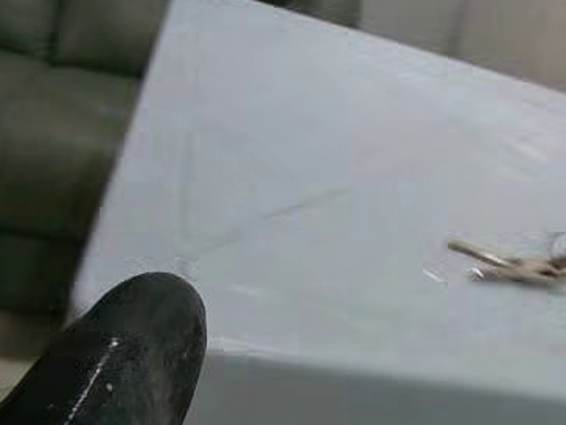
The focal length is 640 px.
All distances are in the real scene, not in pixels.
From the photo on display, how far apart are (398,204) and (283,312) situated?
0.148m

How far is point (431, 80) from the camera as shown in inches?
28.79

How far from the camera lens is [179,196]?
0.942 ft

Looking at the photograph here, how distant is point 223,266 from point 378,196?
0.137 metres

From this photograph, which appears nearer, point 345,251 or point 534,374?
point 534,374

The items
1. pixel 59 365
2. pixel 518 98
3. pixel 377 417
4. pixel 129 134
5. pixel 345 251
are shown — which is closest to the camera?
pixel 59 365

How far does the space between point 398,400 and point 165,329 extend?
164 mm

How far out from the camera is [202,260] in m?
0.245

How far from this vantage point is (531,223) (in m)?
0.386

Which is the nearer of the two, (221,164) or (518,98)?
(221,164)

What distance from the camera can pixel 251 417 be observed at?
0.723ft

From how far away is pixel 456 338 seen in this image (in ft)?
0.798

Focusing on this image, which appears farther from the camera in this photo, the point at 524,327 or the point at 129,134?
the point at 129,134

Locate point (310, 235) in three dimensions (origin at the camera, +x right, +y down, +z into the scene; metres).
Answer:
(0.013, 0.011, 0.290)

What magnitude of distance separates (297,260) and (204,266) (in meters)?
0.043

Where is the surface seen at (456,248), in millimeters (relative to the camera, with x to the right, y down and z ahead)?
(90, 19, 319)

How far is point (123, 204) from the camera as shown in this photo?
0.268 metres

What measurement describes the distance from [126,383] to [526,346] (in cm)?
22.0

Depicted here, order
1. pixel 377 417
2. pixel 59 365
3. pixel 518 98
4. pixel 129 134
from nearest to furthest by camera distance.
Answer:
pixel 59 365 → pixel 377 417 → pixel 129 134 → pixel 518 98

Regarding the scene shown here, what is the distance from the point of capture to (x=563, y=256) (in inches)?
13.53

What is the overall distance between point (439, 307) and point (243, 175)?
124mm

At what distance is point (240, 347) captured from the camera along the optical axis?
0.687 ft

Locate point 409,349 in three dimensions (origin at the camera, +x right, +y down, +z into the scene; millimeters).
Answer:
(47, 51, 227)
